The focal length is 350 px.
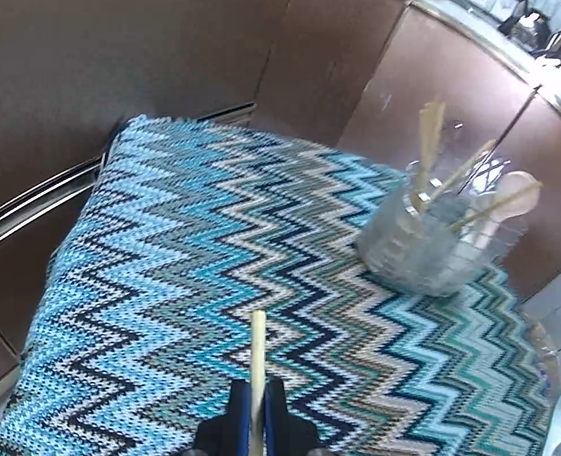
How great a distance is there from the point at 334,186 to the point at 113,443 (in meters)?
0.385

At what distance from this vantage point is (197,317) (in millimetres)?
275

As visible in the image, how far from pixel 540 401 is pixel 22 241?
0.722 metres

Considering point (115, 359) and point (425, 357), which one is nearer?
point (115, 359)

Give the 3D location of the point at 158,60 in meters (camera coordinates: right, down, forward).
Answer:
(-0.151, -0.225, 0.403)

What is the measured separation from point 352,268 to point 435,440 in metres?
0.198

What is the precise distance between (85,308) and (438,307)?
371mm

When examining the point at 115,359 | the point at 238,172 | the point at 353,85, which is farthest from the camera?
the point at 353,85

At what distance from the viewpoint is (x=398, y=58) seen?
993 mm

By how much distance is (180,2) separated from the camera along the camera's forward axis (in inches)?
14.17

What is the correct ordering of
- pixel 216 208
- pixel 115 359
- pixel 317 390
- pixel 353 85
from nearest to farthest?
pixel 115 359 → pixel 317 390 → pixel 216 208 → pixel 353 85

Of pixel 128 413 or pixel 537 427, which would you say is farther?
pixel 537 427

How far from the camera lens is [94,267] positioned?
0.896 ft

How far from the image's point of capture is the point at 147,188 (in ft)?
1.171

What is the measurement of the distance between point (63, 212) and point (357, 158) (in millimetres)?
429

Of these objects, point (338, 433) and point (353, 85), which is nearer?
point (338, 433)

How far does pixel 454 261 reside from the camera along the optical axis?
338mm

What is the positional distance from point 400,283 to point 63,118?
42.4 cm

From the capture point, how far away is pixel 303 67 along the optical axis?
2.340 feet

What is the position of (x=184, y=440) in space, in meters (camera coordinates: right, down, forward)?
(-0.066, 0.144, 0.203)

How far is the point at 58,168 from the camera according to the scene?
1.222 ft

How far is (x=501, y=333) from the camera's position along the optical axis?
0.391 metres

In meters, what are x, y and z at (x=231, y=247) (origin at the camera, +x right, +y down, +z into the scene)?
(-0.047, 0.019, 0.337)
